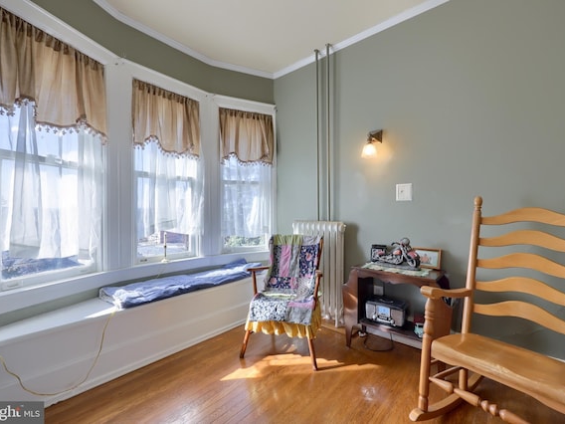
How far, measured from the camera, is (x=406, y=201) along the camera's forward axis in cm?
213

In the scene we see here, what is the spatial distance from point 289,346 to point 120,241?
161 cm

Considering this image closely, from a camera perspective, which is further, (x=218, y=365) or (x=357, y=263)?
(x=357, y=263)

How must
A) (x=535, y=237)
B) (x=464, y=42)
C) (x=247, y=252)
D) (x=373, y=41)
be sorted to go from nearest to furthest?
(x=535, y=237) < (x=464, y=42) < (x=373, y=41) < (x=247, y=252)

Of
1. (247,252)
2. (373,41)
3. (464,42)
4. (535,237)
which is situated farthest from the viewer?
(247,252)

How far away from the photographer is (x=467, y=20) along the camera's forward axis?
1832 millimetres

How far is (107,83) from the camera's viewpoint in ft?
6.90

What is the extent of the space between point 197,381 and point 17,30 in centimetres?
240

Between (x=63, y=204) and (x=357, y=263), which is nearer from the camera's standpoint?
(x=63, y=204)

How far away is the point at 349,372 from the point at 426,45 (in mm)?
2505

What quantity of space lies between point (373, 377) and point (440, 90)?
2.12 m

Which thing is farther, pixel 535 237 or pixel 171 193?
pixel 171 193

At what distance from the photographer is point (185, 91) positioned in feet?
8.58

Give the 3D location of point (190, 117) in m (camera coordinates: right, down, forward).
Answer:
(-0.89, -0.92, 2.63)

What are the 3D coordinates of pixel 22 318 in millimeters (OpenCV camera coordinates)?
(-1581, 652, 1680)

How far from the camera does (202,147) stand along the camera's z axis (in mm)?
2746

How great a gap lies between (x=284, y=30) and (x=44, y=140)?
2.02 m

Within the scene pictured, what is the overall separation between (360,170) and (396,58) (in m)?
0.97

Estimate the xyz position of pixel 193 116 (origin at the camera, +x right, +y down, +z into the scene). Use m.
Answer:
(-0.87, -0.94, 2.65)

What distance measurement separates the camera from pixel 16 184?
1656mm

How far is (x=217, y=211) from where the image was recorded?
2.83m

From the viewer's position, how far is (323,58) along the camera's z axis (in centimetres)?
265

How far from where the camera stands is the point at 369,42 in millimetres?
2334
